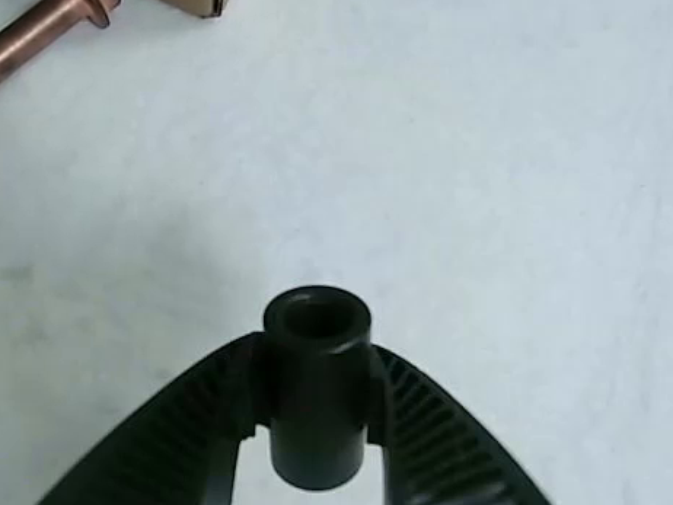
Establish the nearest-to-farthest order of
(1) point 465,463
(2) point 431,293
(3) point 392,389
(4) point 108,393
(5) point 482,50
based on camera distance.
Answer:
(1) point 465,463 < (3) point 392,389 < (4) point 108,393 < (2) point 431,293 < (5) point 482,50

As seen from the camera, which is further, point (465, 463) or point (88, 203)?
point (88, 203)

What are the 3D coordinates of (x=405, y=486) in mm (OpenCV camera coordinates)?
(10, 32, 90)

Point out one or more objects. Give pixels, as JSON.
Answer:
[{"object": "black cylindrical sleeve", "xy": [319, 339]}]

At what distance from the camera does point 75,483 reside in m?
0.09

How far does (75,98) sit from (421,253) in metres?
0.11

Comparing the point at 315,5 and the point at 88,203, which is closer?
the point at 88,203

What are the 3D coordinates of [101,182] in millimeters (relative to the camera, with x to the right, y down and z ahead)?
(-67, -20, 187)

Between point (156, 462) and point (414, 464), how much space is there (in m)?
0.04

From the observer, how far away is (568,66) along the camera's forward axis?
0.764 ft

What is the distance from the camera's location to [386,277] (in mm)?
196

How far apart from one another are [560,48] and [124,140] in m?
0.15

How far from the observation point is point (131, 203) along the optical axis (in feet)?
0.61

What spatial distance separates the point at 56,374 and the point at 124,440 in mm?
82

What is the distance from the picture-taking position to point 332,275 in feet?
0.63

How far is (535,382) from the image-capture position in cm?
19.7

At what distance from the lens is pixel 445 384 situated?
0.626 ft

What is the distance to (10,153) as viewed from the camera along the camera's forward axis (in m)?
0.18
